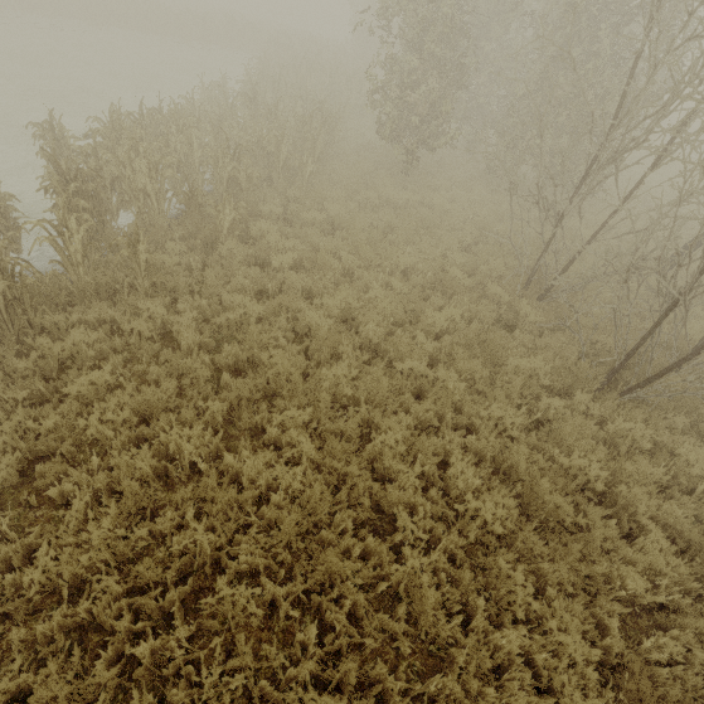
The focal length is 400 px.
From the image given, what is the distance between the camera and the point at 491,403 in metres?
6.43

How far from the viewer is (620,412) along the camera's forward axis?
6.43 meters

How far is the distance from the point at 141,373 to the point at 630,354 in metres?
8.02

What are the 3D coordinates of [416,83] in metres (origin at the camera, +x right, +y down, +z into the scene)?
(2.10, -8.88, 13.55)

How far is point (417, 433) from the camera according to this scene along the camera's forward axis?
18.5 ft

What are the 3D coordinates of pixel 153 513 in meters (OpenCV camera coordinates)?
(-2.31, 1.87, 4.58)

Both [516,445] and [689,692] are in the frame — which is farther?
[516,445]

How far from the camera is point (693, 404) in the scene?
6.80 m

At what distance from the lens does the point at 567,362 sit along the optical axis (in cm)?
716

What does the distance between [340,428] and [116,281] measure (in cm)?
478

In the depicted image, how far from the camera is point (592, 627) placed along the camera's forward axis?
4273 millimetres

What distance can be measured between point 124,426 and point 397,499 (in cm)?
356

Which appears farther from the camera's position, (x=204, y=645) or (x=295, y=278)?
(x=295, y=278)

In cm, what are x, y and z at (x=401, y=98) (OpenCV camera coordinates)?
(148, -774, 1249)

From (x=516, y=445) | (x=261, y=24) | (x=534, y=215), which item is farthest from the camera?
(x=261, y=24)

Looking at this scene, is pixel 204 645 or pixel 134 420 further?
pixel 134 420

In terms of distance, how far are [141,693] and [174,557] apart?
111 cm

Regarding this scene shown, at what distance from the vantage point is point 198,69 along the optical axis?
24.1m

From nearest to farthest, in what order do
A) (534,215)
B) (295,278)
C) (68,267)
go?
(68,267), (295,278), (534,215)

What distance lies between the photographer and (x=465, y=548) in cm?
472

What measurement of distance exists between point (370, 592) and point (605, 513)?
3.25m

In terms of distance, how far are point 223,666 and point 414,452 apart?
321 cm

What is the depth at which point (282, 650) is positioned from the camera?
3.86 meters
